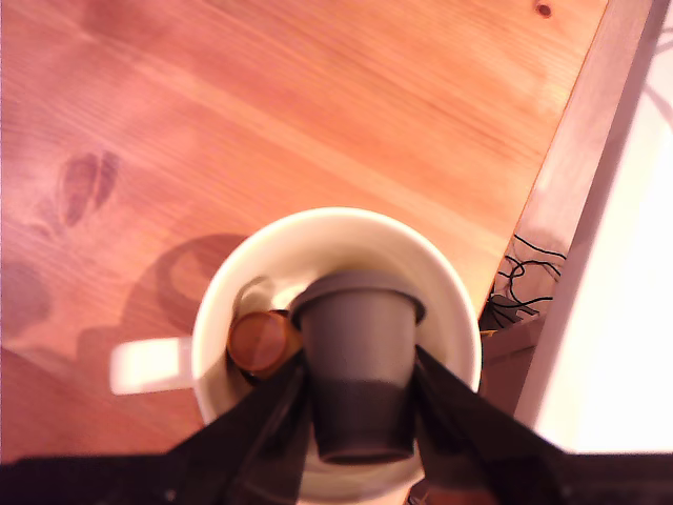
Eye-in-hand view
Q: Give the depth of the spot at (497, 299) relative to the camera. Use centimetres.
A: 86.7 cm from the camera.
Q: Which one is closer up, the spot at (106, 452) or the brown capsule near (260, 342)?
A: The closer one is the brown capsule near (260, 342).
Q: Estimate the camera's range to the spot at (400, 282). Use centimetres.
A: Estimated at 11.2 cm.
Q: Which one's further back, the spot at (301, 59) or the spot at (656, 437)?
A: The spot at (301, 59) is further away.
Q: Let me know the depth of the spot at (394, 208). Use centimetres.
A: It's roughly 23.2 cm from the lens.
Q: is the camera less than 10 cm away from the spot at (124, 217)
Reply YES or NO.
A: NO
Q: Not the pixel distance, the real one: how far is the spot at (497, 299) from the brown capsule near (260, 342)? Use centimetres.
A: Roughly 77.7 cm.
